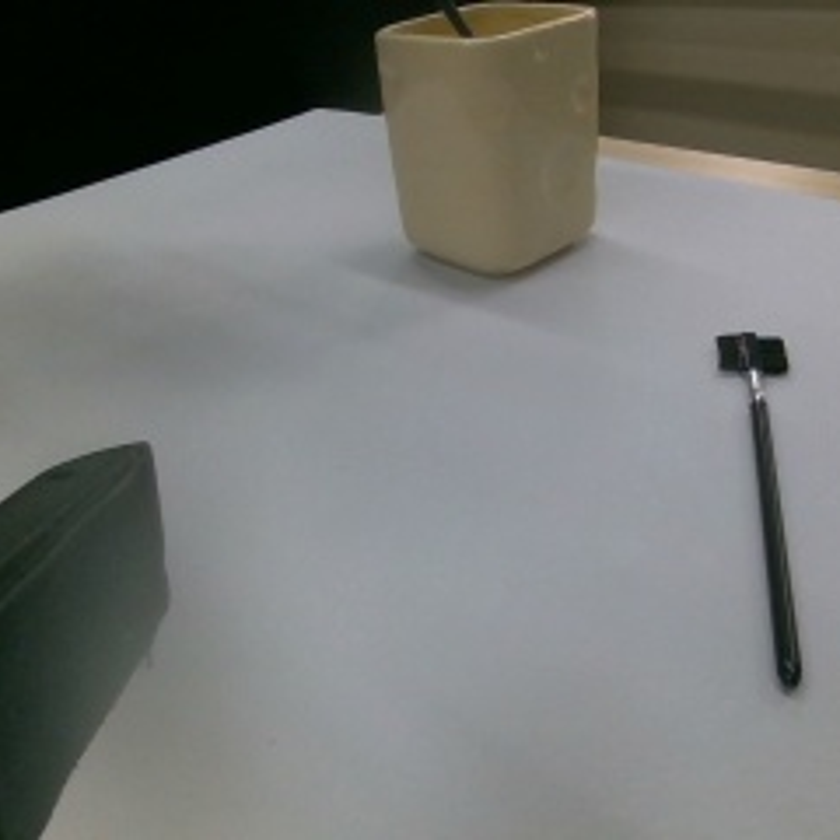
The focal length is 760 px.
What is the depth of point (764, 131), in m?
1.439
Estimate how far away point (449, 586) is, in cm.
21.7
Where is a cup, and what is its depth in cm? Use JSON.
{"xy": [488, 96], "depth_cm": 31.9}
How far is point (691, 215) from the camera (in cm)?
41.6
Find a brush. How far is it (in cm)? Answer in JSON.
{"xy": [754, 358], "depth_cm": 28.8}
